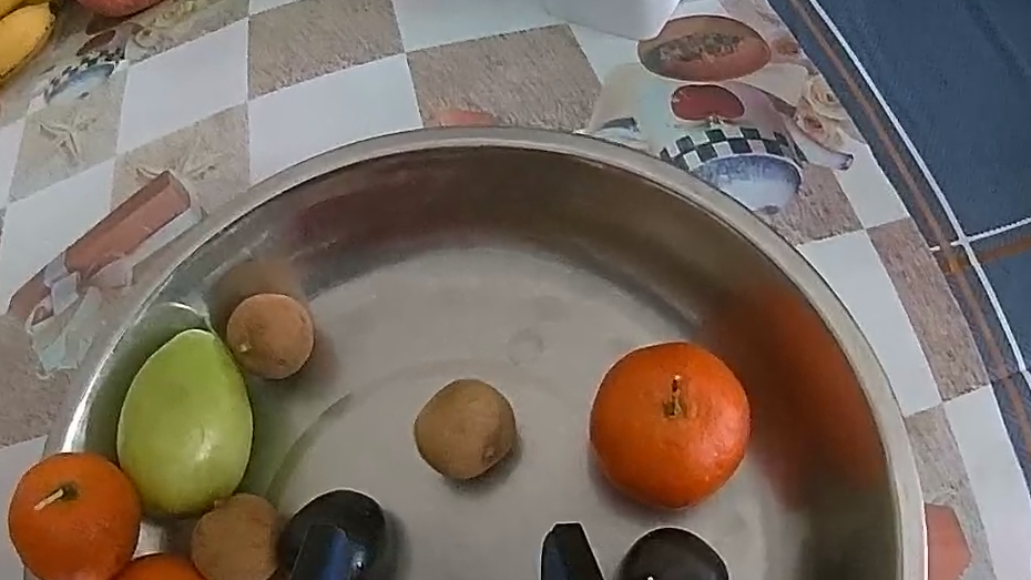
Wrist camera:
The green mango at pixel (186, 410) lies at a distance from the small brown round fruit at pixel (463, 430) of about 2.9 inches.
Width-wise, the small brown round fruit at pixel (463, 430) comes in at 1.0 inches.
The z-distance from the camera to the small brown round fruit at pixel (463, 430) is 6.6 inches.
